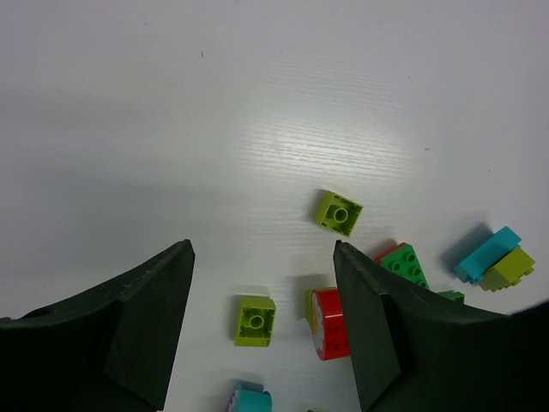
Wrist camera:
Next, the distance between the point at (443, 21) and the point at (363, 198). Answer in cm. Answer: Approx. 17.9 centimeters.
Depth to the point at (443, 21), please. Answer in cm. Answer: Approx. 30.7 centimeters.
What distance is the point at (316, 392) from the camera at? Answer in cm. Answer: Approx. 35.1 centimeters.
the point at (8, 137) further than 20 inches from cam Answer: Nope.
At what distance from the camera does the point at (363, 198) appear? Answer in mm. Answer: Approx. 322 millimeters.
